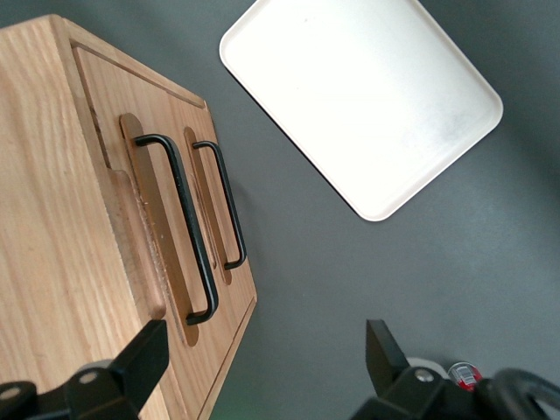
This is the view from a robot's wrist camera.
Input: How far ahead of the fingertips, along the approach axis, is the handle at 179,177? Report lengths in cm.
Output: 13.3 centimetres
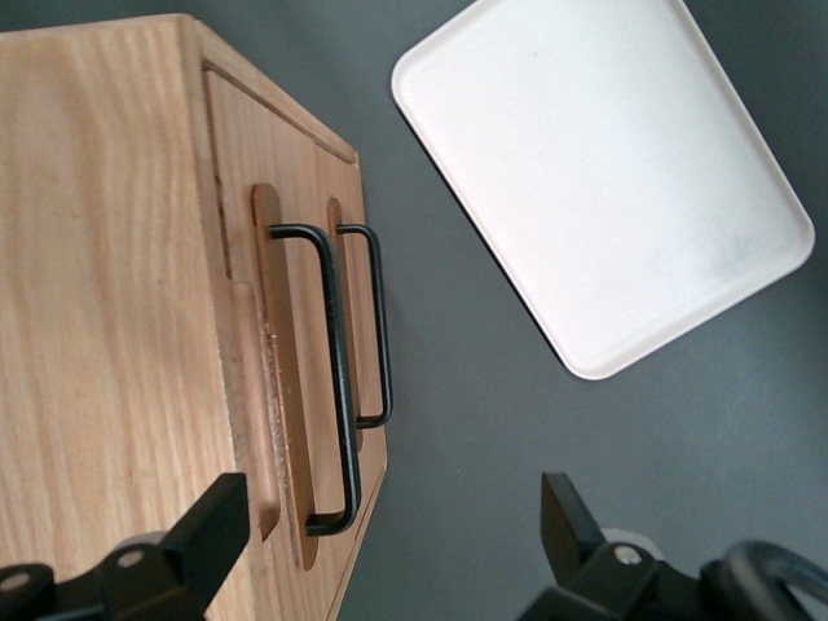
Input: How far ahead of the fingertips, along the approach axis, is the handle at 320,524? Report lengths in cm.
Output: 10.6 centimetres
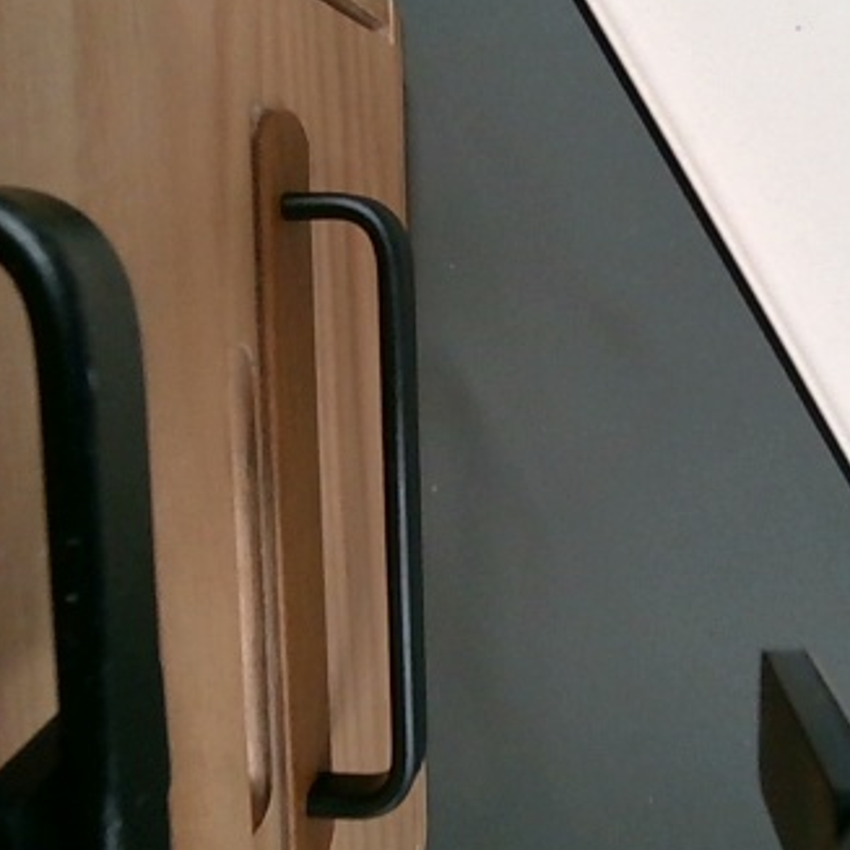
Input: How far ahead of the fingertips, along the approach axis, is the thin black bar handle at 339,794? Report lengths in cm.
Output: 10.5 centimetres
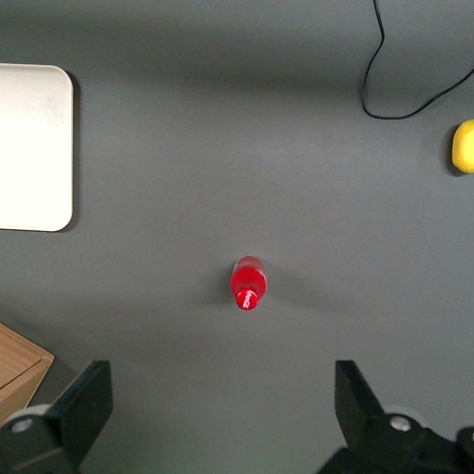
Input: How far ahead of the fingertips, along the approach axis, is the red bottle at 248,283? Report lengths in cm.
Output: 32.8 centimetres
